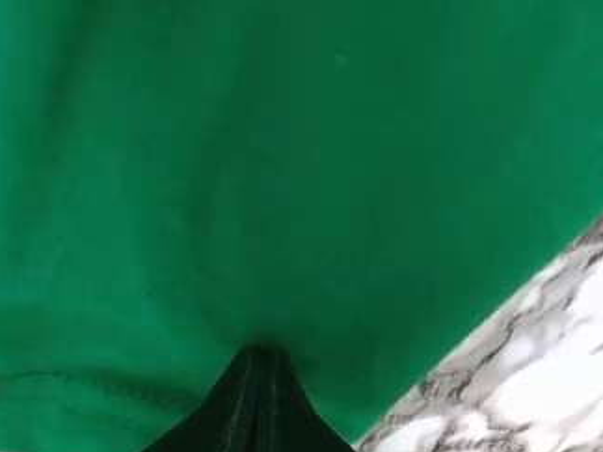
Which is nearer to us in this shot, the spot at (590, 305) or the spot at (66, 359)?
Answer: spot at (590, 305)
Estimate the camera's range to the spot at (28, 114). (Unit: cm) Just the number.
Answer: 11.5
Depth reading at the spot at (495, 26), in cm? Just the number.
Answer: 9.7
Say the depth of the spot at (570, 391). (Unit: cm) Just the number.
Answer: 14.1
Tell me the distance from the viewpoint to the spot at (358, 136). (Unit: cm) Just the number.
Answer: 11.0
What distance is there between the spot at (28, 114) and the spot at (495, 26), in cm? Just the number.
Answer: 7.1
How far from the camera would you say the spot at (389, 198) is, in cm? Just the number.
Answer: 11.6
